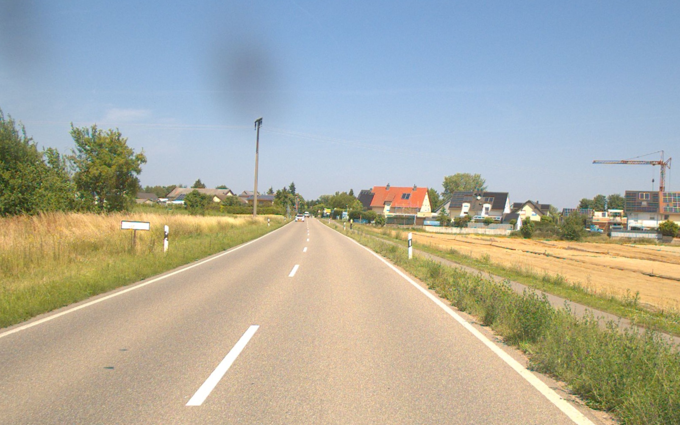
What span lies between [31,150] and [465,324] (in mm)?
30989

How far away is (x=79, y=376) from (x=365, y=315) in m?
5.10

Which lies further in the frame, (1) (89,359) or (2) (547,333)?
(2) (547,333)

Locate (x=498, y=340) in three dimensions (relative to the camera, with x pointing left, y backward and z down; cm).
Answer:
(-200, -855, 155)

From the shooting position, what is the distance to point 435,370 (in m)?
6.91

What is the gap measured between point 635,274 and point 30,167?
30.8 m

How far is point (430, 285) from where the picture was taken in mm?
15611

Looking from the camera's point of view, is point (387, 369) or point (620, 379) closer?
point (620, 379)

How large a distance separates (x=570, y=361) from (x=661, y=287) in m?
24.0

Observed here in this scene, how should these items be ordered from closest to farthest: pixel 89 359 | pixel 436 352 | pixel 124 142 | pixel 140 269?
pixel 89 359 → pixel 436 352 → pixel 140 269 → pixel 124 142

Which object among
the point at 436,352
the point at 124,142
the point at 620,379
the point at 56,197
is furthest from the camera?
the point at 124,142

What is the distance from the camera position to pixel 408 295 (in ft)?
44.5

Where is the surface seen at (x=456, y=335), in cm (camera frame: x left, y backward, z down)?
(-154, -899, 155)

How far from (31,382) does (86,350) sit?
4.99 feet

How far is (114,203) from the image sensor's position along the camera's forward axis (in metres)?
40.6

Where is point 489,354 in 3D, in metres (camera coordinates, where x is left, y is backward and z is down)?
(-1.70, -7.72, 1.54)

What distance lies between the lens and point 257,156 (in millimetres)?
79621

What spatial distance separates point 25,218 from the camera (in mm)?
28199

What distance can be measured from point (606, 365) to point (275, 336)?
423 centimetres

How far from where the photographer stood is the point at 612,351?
248 inches

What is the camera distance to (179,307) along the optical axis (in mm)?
11413

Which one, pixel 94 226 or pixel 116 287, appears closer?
pixel 116 287

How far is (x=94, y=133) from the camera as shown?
42.0 m
